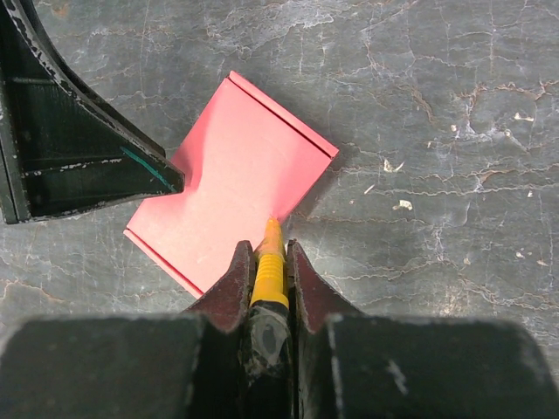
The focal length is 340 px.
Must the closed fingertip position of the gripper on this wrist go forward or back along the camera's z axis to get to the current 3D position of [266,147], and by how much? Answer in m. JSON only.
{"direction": "forward", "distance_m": 0.052}

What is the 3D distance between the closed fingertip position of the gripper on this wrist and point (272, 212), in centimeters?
5.7

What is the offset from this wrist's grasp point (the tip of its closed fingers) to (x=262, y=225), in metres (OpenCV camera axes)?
(-0.007, -0.009, 0.057)

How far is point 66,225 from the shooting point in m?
0.305

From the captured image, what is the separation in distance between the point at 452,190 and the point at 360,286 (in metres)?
0.078

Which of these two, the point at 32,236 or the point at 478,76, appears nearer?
the point at 478,76

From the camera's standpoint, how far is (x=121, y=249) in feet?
0.921

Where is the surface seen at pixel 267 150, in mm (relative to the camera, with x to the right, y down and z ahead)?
(-6, -35, 201)

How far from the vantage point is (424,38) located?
0.202 meters

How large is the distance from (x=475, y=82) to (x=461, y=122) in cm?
2.4

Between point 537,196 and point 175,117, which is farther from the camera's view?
point 175,117

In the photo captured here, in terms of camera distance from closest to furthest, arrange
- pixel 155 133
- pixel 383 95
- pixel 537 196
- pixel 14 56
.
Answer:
pixel 14 56
pixel 537 196
pixel 383 95
pixel 155 133

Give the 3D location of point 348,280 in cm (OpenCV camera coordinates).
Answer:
(4.4, 4.4, 21.4)

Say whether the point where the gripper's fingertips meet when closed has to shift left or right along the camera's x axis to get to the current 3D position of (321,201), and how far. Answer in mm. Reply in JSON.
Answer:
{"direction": "right", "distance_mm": 31}

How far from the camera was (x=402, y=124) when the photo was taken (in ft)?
0.674

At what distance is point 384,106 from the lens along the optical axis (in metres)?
0.210

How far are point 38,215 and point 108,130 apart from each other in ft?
0.168

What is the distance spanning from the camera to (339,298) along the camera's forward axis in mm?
87

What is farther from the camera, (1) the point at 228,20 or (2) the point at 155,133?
(2) the point at 155,133

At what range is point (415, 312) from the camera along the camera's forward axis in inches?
7.86

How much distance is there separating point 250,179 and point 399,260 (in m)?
0.102

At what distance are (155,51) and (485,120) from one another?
245 millimetres

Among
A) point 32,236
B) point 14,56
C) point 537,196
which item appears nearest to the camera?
point 14,56

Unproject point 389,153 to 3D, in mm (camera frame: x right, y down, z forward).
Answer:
(68, -35, 208)

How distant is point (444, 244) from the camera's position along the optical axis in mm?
195

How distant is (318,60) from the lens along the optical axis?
225 mm

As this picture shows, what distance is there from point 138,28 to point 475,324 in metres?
0.326
